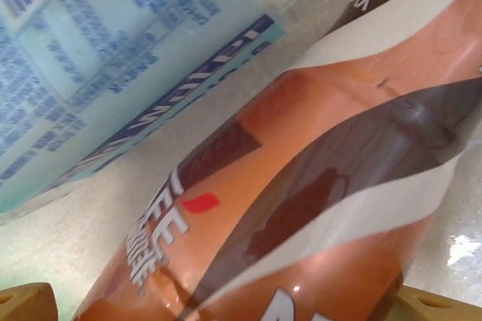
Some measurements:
Distance of the brown-labelled bottle at pixel 305,209 from the gripper fingertips?
A: 5 inches
B: 2 inches
C: 3 inches
B: 2 inches
